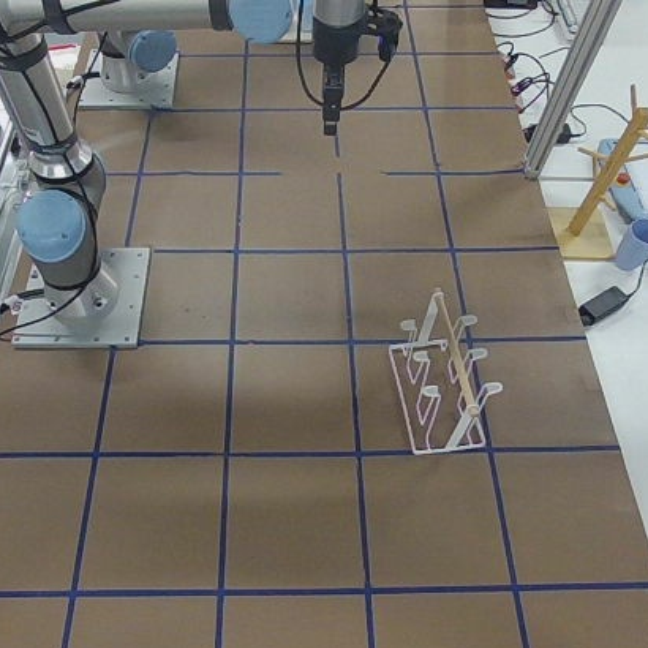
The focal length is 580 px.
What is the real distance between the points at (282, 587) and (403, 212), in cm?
87.0
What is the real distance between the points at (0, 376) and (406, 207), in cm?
95.1
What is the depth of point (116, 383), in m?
1.133
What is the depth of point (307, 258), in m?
1.283
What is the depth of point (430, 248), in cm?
129.8
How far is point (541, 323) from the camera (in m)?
1.193
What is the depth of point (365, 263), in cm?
127.7
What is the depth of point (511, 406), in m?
1.105
